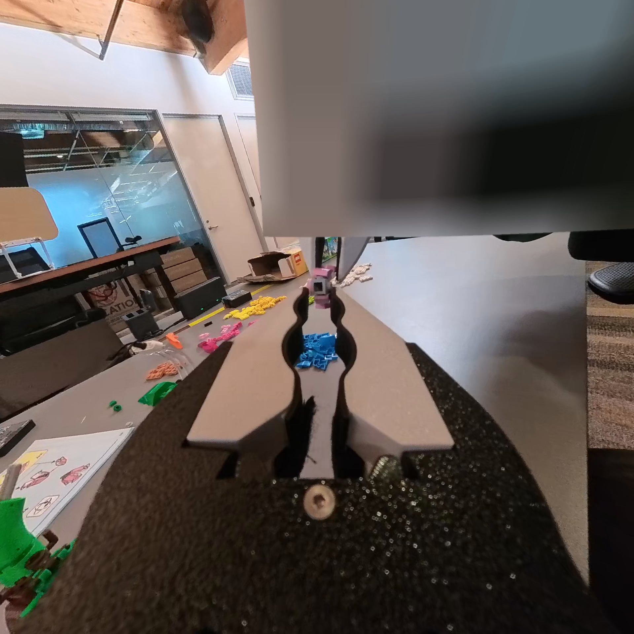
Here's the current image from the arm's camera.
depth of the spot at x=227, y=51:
11.5 ft
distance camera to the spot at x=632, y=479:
0.7 ft
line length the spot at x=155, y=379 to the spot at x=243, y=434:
1.2 ft
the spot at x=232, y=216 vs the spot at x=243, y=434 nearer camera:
the spot at x=243, y=434
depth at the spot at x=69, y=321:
6.4 ft
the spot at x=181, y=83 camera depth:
11.8 ft
